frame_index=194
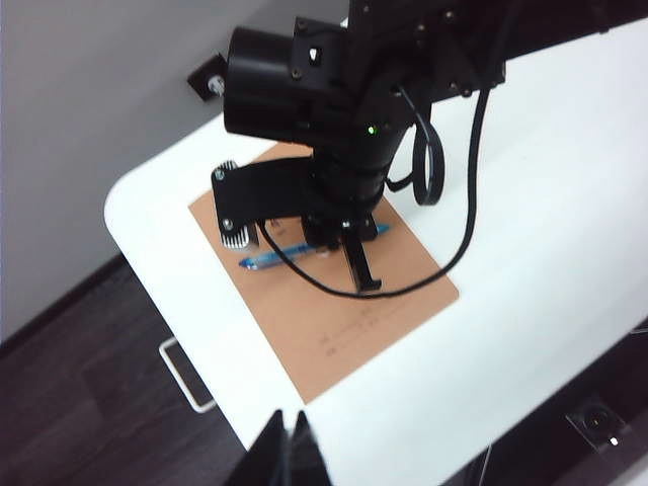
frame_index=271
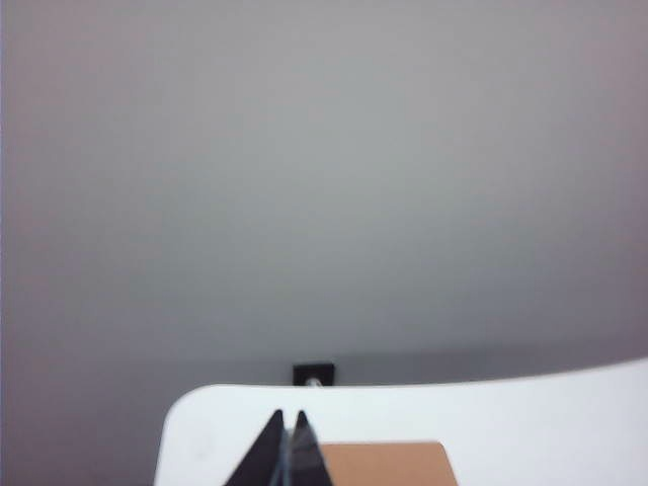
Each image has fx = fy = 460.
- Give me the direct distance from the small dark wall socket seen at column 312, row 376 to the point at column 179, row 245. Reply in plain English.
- Taking depth into account, the small dark wall socket seen at column 312, row 376 and the point at column 179, row 245 are 383 millimetres apart.
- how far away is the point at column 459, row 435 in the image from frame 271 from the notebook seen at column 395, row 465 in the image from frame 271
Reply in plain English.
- The actual distance between the notebook seen at column 395, row 465 in the image from frame 271 and the point at column 459, row 435 in the image from frame 271 is close to 81 millimetres.
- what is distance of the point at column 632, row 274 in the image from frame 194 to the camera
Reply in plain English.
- The point at column 632, row 274 in the image from frame 194 has a depth from the camera of 408 millimetres.
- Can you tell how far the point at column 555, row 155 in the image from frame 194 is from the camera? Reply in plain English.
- The camera is separated from the point at column 555, row 155 in the image from frame 194 by 449 millimetres.
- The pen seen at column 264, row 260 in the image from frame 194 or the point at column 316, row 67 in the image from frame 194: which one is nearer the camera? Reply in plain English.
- Checking the pen seen at column 264, row 260 in the image from frame 194 against the point at column 316, row 67 in the image from frame 194, the one with less depth is the point at column 316, row 67 in the image from frame 194.
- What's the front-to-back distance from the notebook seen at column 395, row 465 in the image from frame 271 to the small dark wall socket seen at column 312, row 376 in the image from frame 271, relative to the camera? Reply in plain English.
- The camera's distance to the small dark wall socket seen at column 312, row 376 in the image from frame 271 is greater than its distance to the notebook seen at column 395, row 465 in the image from frame 271 by 516 millimetres.
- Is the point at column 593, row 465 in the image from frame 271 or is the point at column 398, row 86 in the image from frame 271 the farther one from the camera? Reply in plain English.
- Between the point at column 593, row 465 in the image from frame 271 and the point at column 398, row 86 in the image from frame 271, the greater distance from the camera belongs to the point at column 398, row 86 in the image from frame 271.
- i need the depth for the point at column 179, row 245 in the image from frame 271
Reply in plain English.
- Relative to the camera, the point at column 179, row 245 in the image from frame 271 sits at a depth of 784 millimetres.
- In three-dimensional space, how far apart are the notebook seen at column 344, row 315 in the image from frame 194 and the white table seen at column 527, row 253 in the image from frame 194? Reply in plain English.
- Measured point to point, the notebook seen at column 344, row 315 in the image from frame 194 and the white table seen at column 527, row 253 in the image from frame 194 are 181 millimetres apart.
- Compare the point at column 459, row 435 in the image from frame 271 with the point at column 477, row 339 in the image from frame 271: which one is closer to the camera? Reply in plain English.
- Between the point at column 477, row 339 in the image from frame 271 and the point at column 459, row 435 in the image from frame 271, the nearer to the camera turns out to be the point at column 459, row 435 in the image from frame 271.
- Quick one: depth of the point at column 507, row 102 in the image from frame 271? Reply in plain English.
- The image puts the point at column 507, row 102 in the image from frame 271 at a depth of 764 millimetres.
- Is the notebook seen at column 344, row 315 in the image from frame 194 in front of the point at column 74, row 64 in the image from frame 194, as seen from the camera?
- yes
